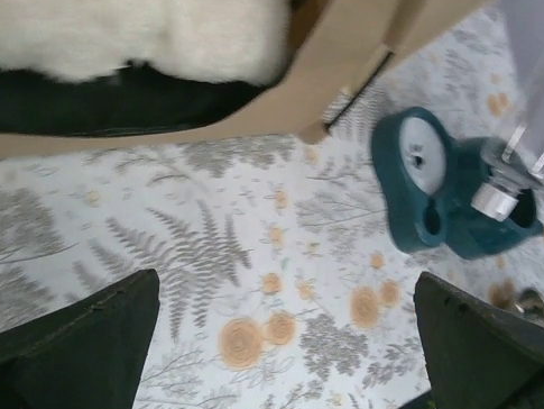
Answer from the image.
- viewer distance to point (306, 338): 38.6 cm
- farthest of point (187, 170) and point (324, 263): Point (324, 263)
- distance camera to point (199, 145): 36.4 cm
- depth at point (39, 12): 22.8 cm
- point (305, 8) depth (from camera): 32.2 cm
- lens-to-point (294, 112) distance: 36.4 cm
